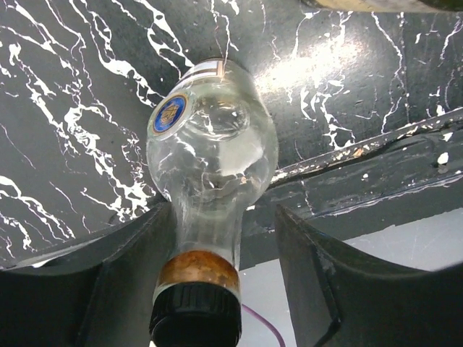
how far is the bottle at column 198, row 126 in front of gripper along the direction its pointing About 4.6 centimeters.
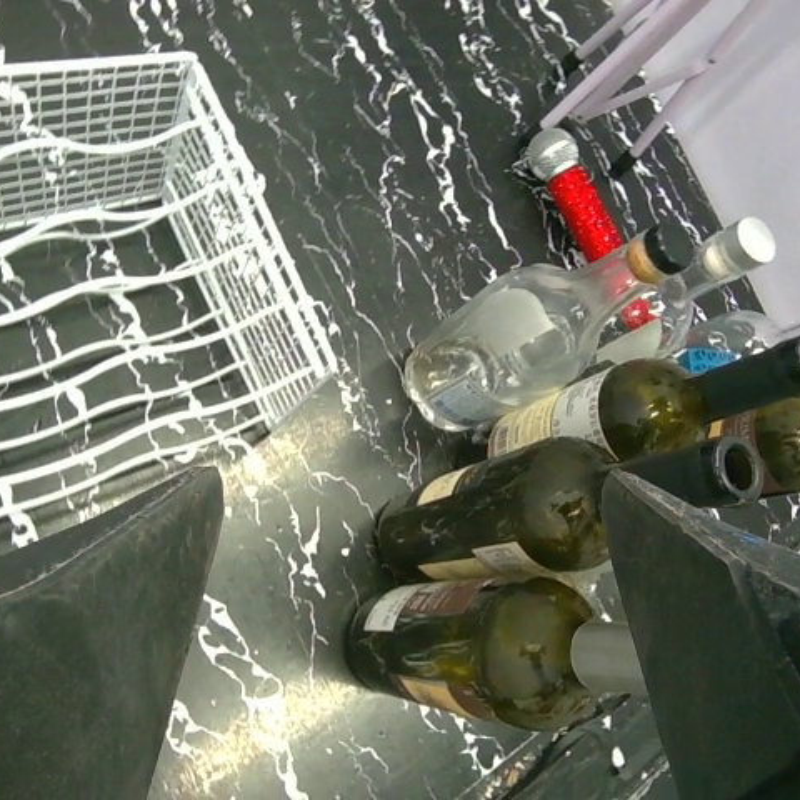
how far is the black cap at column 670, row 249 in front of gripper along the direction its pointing About 20.3 centimeters.
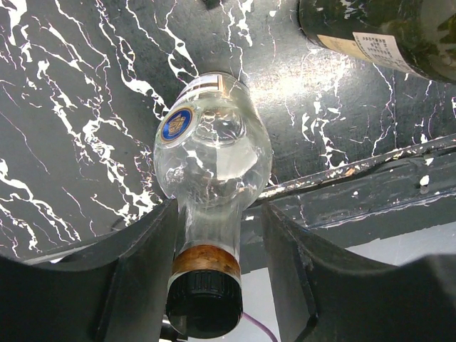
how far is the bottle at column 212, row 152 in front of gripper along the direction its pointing About 3.6 centimeters.
